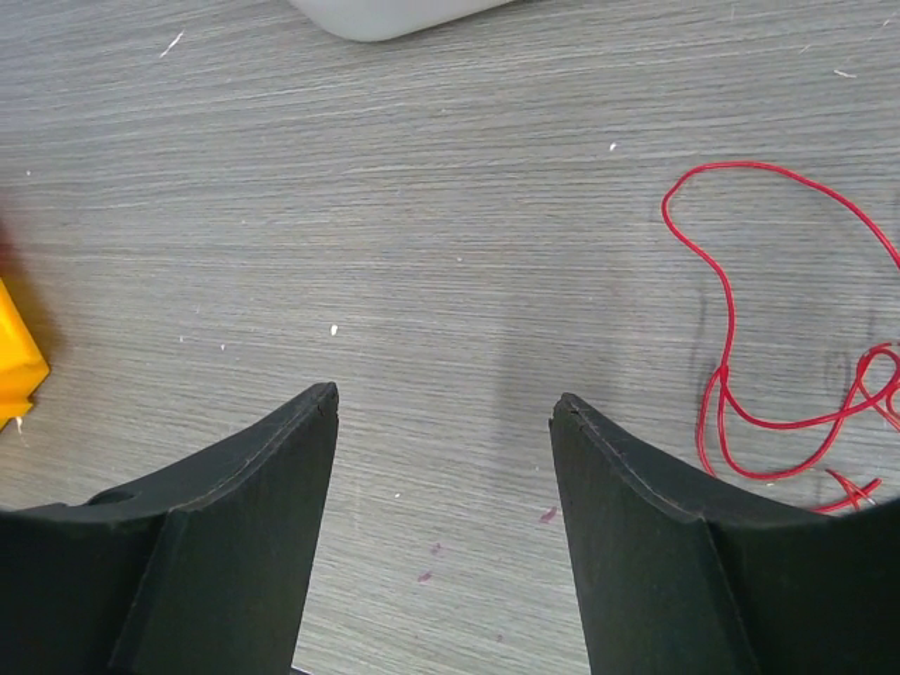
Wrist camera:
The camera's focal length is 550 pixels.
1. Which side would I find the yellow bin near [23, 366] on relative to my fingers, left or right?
Left.
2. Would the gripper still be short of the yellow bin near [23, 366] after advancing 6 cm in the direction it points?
Yep
